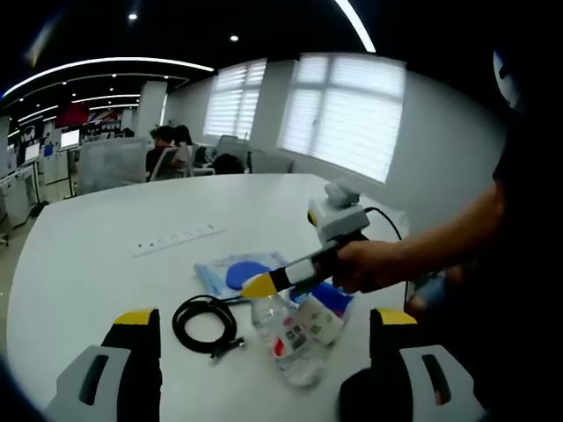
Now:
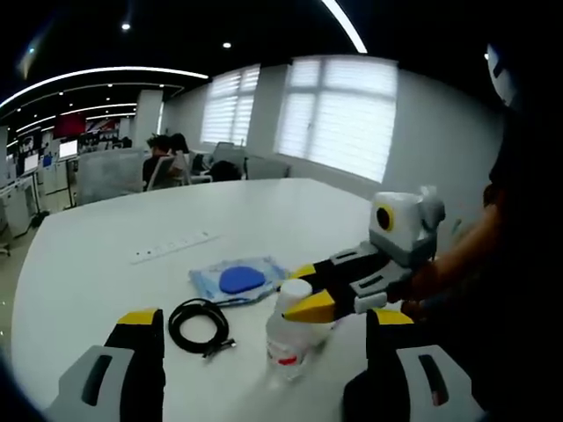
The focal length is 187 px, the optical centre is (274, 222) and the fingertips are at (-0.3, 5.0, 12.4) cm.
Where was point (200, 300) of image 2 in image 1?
[206, 296]
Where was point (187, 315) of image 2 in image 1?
[193, 312]
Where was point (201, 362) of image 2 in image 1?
[208, 363]
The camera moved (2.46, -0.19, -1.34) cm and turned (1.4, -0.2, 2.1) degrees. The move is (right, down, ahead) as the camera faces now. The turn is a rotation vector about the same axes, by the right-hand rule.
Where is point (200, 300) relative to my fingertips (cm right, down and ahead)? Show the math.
In image 1: (206, 296)
Lens distortion: too large to triangulate
Depth: about 32.5 cm
Right of the camera: about -14.6 cm
Down from the camera: about 15.3 cm
Offset = (right, down, depth) - fingertips = (-14.6, 15.3, 32.5) - (-0.3, 5.0, 12.4) = (-14.3, 10.3, 20.1) cm
Between the fingers? no
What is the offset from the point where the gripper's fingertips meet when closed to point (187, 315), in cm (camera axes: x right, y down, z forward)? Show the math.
In image 1: (193, 312)
Lens distortion: too large to triangulate
Depth: about 29.2 cm
Right of the camera: about -16.2 cm
Down from the camera: about 17.3 cm
Offset = (right, down, depth) - fingertips = (-16.2, 17.3, 29.2) - (-0.3, 5.0, 12.4) = (-15.9, 12.3, 16.8) cm
Between the fingers? no
